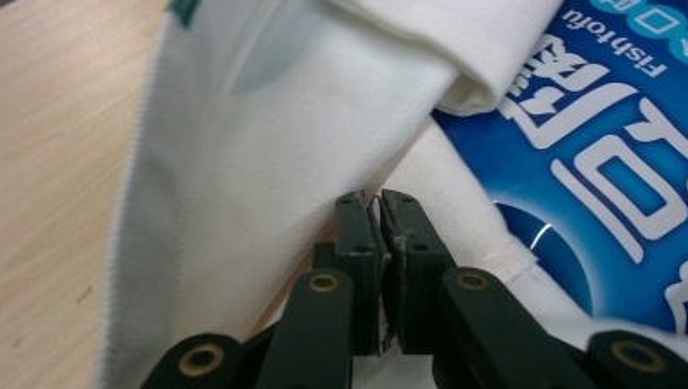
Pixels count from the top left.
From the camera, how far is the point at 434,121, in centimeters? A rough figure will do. 11cm
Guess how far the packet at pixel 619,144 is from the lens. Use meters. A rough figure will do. 0.12m
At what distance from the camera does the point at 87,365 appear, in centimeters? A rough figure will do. 17cm
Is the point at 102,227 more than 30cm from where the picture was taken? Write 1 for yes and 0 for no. 0
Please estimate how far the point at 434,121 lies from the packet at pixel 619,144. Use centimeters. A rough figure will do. 6cm
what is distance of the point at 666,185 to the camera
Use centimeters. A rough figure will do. 11cm
